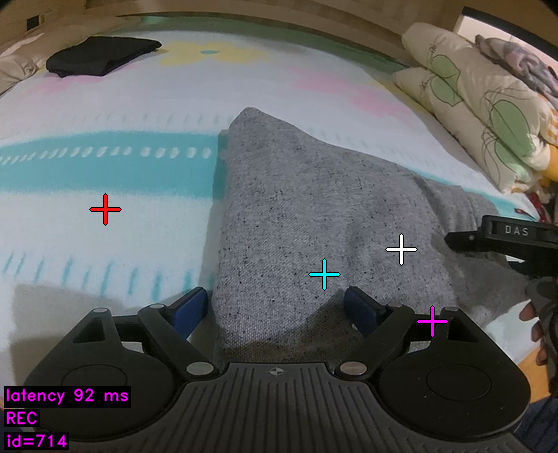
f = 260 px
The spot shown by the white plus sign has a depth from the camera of 168 mm.
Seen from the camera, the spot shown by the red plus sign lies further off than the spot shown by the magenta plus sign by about 87 mm.
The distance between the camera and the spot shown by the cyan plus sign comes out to 147 mm.
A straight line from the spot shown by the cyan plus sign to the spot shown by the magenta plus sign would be 73 mm long.
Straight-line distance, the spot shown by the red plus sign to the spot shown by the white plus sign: 224 mm.
